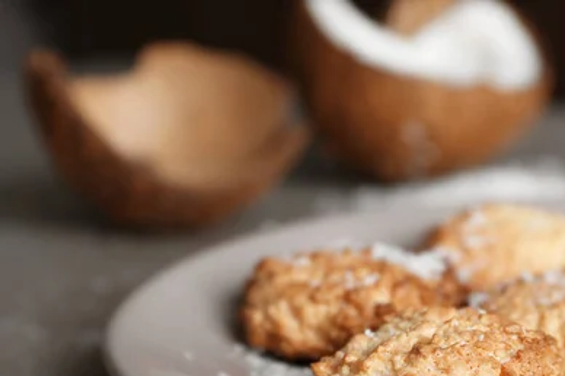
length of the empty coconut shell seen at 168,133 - 96 mm.
